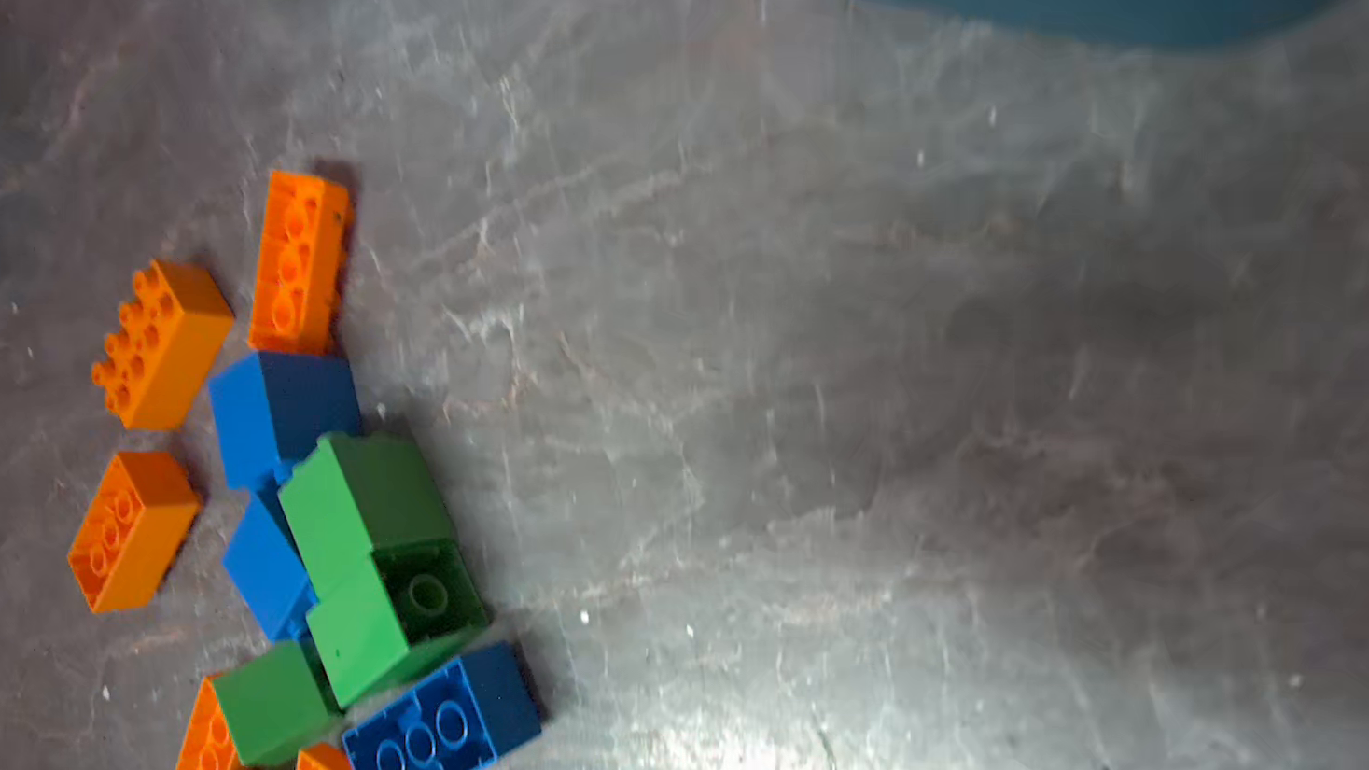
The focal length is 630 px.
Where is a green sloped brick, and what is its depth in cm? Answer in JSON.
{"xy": [361, 499], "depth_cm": 20.0}
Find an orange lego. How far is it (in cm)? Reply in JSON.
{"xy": [156, 363], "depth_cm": 26.3}
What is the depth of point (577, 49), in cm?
20.0
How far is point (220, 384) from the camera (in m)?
0.224
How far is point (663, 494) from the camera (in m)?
0.189
